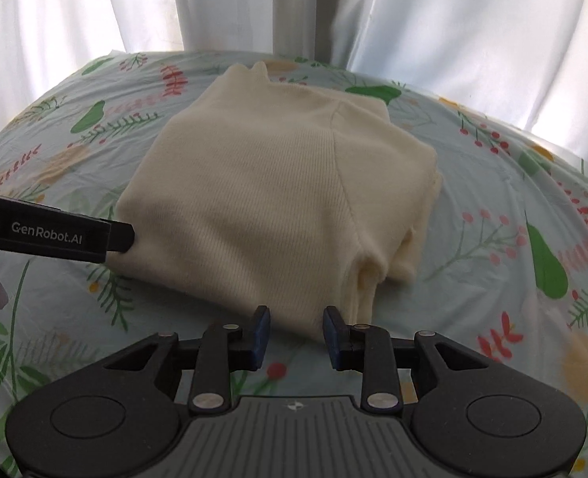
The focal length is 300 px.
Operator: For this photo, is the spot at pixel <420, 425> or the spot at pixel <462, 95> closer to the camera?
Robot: the spot at pixel <420, 425>
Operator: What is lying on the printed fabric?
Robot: A folded cream knit item
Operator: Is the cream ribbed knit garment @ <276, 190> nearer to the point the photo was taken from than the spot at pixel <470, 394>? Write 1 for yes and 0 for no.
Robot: 0
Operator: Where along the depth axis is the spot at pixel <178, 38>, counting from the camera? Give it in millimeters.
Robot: about 466 mm
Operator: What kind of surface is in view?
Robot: Pale fabric with a leaf and berry print
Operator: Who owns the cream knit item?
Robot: I can't tell from the photo who owns it.
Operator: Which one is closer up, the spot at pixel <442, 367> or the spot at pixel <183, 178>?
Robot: the spot at pixel <442, 367>
